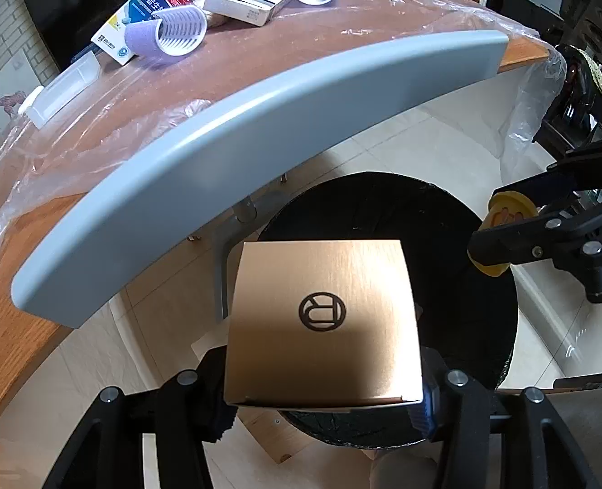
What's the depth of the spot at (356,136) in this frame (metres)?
1.166 m

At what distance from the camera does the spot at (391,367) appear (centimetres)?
6.9 cm

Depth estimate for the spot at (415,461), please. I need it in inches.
11.9 in

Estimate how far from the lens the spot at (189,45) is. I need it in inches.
5.5 in

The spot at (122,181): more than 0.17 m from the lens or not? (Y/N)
N

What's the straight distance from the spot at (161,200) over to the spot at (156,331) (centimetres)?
99.2 cm

